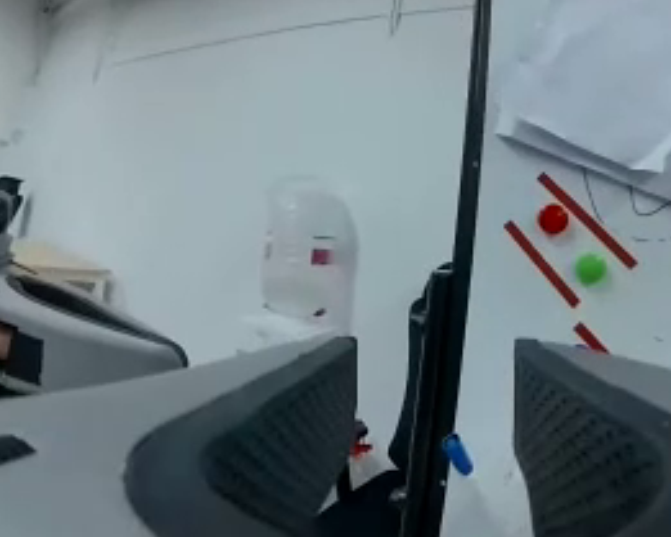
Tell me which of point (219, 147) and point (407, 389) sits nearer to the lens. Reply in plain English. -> Of point (407, 389) and point (219, 147), the one nearer the lens is point (407, 389).
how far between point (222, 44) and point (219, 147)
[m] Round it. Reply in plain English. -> From point (222, 44) to point (219, 147) it is 0.6 m.
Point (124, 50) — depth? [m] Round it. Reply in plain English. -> The distance between the lens and point (124, 50) is 2.5 m.
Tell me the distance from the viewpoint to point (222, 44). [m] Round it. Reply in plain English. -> The camera sees point (222, 44) at a depth of 2.0 m.
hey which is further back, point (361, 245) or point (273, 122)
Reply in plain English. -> Seen from the camera, of point (361, 245) and point (273, 122) the further one is point (273, 122).
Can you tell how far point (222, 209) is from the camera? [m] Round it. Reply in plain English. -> Seen from the camera, point (222, 209) lies at a depth of 1.9 m.
